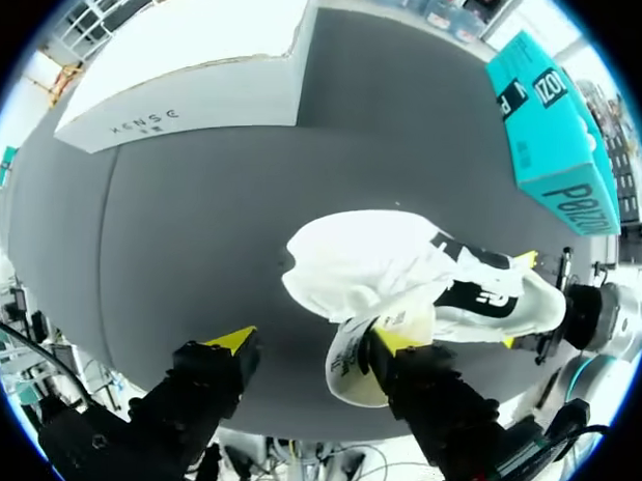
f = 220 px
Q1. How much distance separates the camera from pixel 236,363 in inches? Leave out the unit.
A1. 3.2

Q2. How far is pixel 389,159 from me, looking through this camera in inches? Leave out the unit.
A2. 8.6

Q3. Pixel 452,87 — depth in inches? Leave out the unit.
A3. 9.1

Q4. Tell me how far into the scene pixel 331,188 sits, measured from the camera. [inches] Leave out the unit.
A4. 8.4

